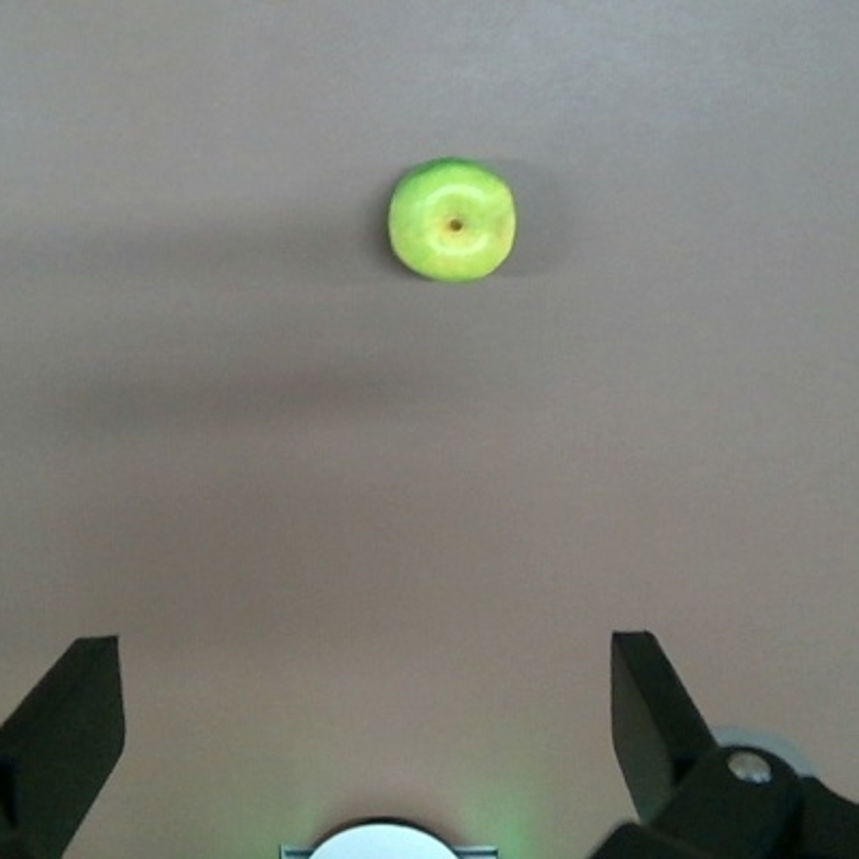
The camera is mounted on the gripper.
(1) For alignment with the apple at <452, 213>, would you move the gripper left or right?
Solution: right
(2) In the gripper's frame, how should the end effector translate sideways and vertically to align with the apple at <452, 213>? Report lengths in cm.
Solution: 3.2 to the right, 10.0 up
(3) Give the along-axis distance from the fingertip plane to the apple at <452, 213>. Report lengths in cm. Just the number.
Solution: 35.2
